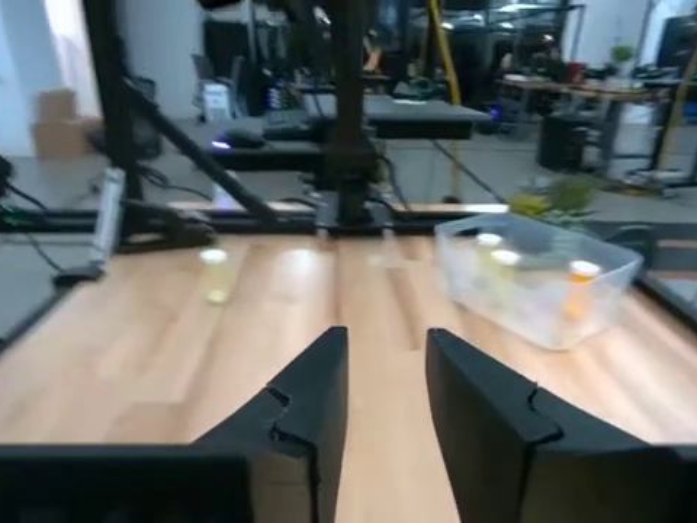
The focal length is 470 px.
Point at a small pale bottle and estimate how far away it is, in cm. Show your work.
Pixel: (214, 256)
Opposite edges: (214, 249), (214, 304)
Apparent size = 304 - 249 = 55 px
Actual size ~ 6.8 cm
Distance = focal length * actual size / apparent size = 470 * 6.8 / 55 = 58.1 cm
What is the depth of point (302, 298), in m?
0.574
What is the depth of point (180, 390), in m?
0.413
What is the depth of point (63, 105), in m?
4.550
